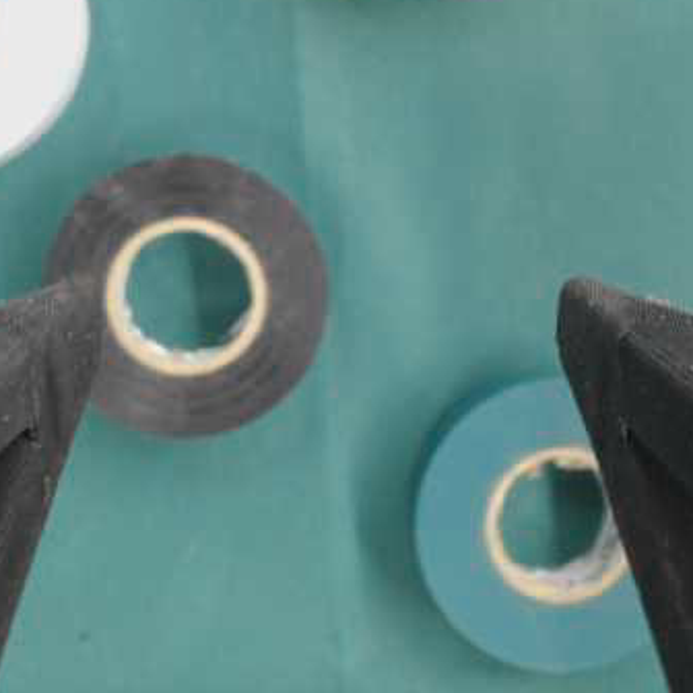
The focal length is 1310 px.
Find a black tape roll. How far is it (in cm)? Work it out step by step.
Pixel: (180, 394)
Opposite edges: (149, 162), (239, 423)
Apparent span = √((239 - 149)² + (423 - 162)²) = 276 px
Real span ≈ 6.4 cm
Depth = focal length · real span / apparent span = 1310 · 6.4 / 276 = 30.4 cm
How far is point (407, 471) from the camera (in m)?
0.327
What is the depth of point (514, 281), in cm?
32.8
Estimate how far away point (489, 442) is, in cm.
31.2
